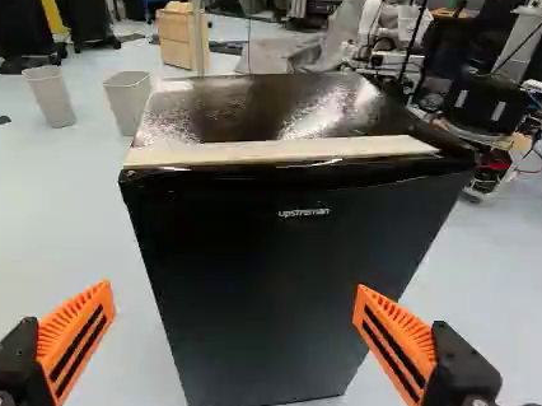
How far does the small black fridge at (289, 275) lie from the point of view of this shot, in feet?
1.7 ft
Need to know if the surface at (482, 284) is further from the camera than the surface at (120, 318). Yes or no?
yes
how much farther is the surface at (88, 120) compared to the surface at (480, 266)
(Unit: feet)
3.3 ft
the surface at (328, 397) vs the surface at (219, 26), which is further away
the surface at (219, 26)
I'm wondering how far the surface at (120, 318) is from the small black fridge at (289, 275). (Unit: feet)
2.8 ft
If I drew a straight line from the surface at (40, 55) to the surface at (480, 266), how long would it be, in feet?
15.7 ft
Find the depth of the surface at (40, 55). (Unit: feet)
11.6 ft
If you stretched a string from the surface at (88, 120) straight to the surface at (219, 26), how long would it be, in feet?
15.9 ft
